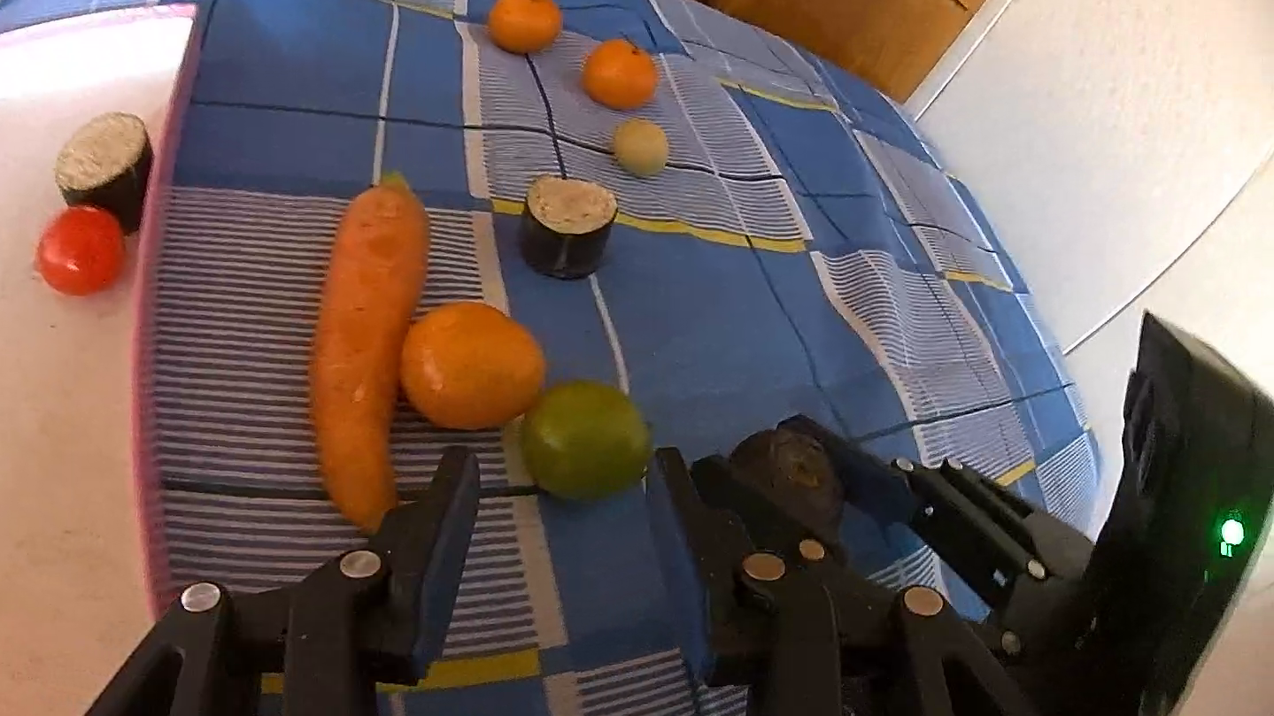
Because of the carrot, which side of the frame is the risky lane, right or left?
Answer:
Left.
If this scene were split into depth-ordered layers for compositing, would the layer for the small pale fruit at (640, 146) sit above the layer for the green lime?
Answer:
No.
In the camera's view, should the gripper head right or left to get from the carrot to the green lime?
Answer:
Right.
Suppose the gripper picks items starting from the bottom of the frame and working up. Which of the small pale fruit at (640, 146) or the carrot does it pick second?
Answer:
The small pale fruit.
